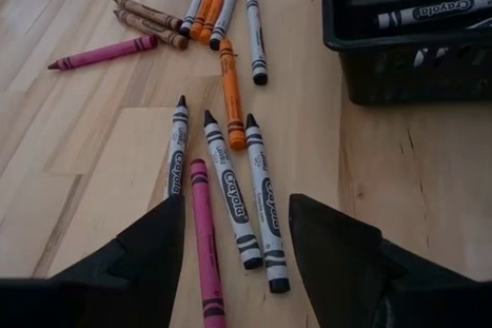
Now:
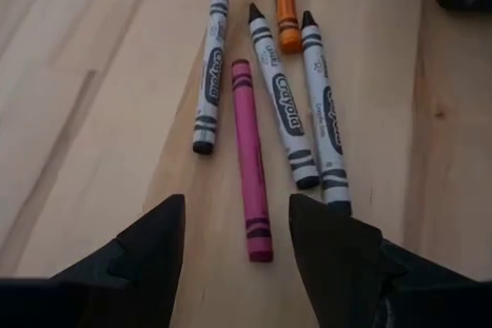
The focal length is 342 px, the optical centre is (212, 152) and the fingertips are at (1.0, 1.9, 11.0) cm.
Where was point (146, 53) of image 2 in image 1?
[123, 157]
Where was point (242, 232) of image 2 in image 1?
[200, 312]
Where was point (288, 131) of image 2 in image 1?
[234, 219]
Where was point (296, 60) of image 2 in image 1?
[244, 155]
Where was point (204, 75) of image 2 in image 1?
[168, 175]
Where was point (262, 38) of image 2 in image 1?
[214, 140]
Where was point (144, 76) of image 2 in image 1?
[121, 177]
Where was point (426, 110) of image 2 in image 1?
[349, 192]
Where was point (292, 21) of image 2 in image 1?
[237, 124]
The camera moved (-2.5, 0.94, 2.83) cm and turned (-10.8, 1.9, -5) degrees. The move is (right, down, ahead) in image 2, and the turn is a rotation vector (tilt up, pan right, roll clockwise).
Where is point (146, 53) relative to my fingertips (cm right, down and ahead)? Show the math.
Same point in image 1: (123, 157)
Lens distortion: small
Corrected for the turn = (123, 157) rotated by (10.8, -1.9, 5) degrees = (112, 83)
Parallax in x = 112 − 146 = -34 px
Pixels from centre = 112 − 212 = -100 px
Depth = (focal length × move right − pixels from centre × move ahead) / parallax = (342 × (-2.5) − (-100) × 2.83) / (-34) = (-855 − (-283)) / (-34) = -572 / (-34) = 16.8 cm
Right of the camera = (x − centre x) × depth / focal length = (146 − 212) × 16.8 / 342 = -3.2 cm
Down from the camera = (y − centre y) × depth / focal length = (53 − 152) × 16.8 / 342 = -4.9 cm
Offset = (right, down, depth) − fingertips = (-3.2, -4.9, 16.8) − (1.0, 1.9, 11.0) = (-4.2, -6.8, 5.8) cm
Between the fingers? no
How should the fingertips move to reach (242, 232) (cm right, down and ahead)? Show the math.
Same point in image 1: (200, 312)
Lens distortion: small
Corrected for the turn = (200, 312) rotated by (10.8, -1.9, 5) degrees = (179, 237)
Parallax in x = 179 − 242 = -63 px
Pixels from centre = 179 − 212 = -33 px
Depth = (focal length × move right − pixels from centre × move ahead) / parallax = (342 × (-2.5) − (-33) × 2.83) / (-63) = (-855 − (-93.39)) / (-63) = -761.61 / (-63) = 12.1 cm
Right of the camera = (x − centre x) × depth / focal length = (242 − 212) × 12.1 / 342 = 1.1 cm
Down from the camera = (y − centre y) × depth / focal length = (232 − 152) × 12.1 / 342 = 2.8 cm
Offset = (right, down, depth) − fingertips = (1.1, 2.8, 12.1) − (1.0, 1.9, 11.0) = (0.1, 0.9, 1.1) cm
Between the fingers? maybe
